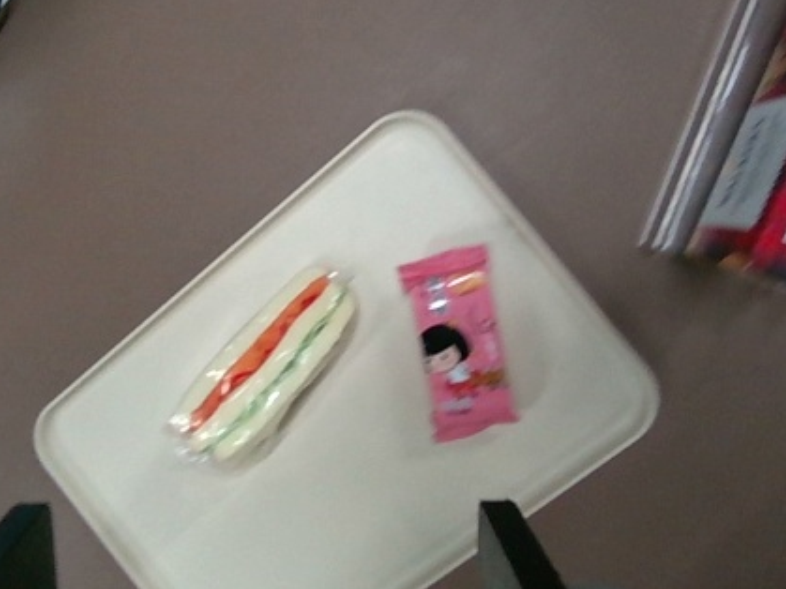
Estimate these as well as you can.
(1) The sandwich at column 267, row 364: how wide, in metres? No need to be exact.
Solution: 0.06 metres, roughly.
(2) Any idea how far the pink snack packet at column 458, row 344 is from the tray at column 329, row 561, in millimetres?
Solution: Around 191 millimetres, point to point.
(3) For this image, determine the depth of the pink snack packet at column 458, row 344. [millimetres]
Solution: I'd estimate 452 millimetres.
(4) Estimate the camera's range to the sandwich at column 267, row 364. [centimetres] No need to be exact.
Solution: 50 centimetres or so.
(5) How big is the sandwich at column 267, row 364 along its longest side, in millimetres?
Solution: About 167 millimetres.
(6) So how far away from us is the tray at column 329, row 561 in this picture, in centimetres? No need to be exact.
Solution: Looks like 51 centimetres.
